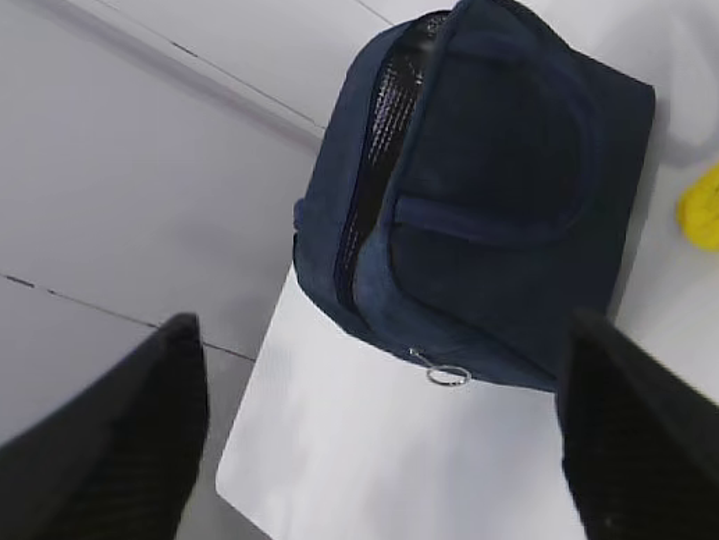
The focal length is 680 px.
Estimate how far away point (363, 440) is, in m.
0.636
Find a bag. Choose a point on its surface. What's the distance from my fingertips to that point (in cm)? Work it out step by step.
Where the fingertips would meet: at (377, 355), depth ≈ 12.1 cm
Bag: at (462, 213), depth ≈ 37.2 cm
Ahead = object depth − fingertip depth = 37.2 − 12.1 = 25.1 cm
Right of the fingertips ≈ 4.4 cm
Down from the fingertips ≈ -2.5 cm
Total distance = √(ahead² + right² + down²) = √(25.1² + 4.4² + (-2.5)²) = 25.6 cm
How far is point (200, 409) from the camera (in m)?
0.115
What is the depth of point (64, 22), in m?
1.175
